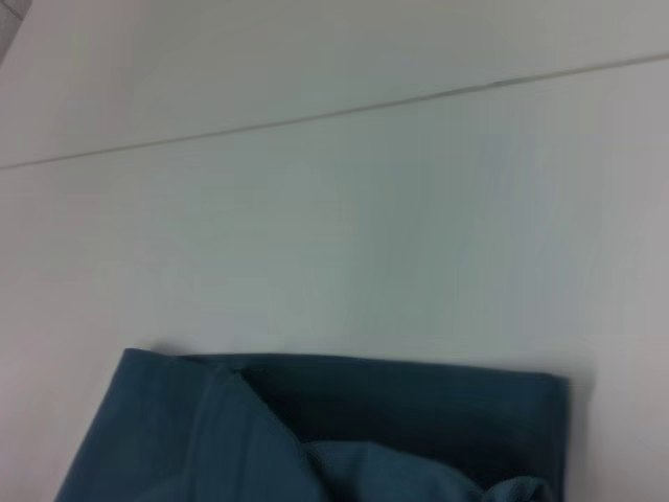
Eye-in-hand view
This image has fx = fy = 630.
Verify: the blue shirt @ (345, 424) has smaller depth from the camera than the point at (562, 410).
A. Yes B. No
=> B
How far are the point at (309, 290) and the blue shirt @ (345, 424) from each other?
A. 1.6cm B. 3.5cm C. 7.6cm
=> C
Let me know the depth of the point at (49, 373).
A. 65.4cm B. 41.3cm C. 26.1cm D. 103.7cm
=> B
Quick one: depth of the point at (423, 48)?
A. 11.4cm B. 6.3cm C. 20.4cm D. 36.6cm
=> D
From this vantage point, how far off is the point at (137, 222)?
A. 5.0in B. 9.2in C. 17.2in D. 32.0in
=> C
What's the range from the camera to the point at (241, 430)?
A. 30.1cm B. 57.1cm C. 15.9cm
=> A
